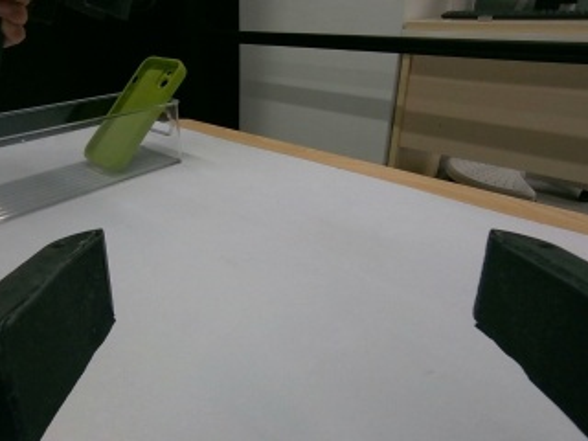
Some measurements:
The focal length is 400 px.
Please tell me whether the surface at (274,384) or the long tray seen at (6,193) is farther from the camera. the long tray seen at (6,193)
Which is the more distant of the case seen at (133,114) and the surface at (386,50)? the surface at (386,50)
What's the distance from my viewpoint to the surface at (169,265)? No need to be exact. 284 millimeters
Check whether the distance from the camera to the surface at (388,320) exceeds 170 millimeters. yes
How far is the surface at (280,180) from me, looking through this camera? No need to be exact. 429 millimeters
Quick one: the surface at (22,248) or the surface at (537,32), which is farther out from the camera? the surface at (537,32)
